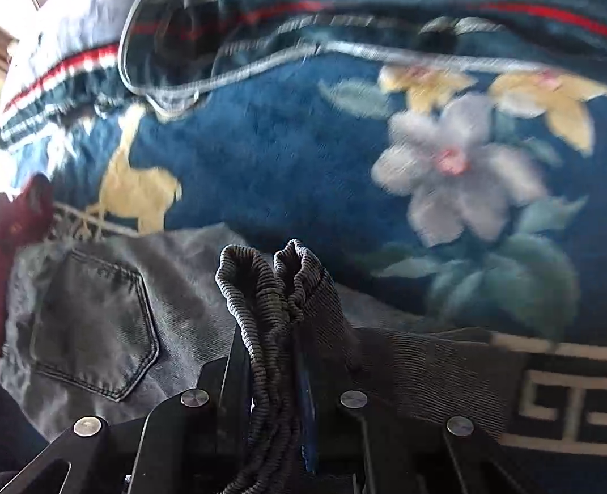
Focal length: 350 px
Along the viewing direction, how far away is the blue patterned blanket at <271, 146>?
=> 27.4 centimetres
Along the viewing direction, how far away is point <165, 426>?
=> 6.6 centimetres
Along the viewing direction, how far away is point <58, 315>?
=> 22.7 centimetres
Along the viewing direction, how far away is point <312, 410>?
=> 7.6 centimetres
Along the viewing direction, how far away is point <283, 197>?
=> 25.7 centimetres
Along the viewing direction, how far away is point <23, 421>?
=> 29.7 centimetres
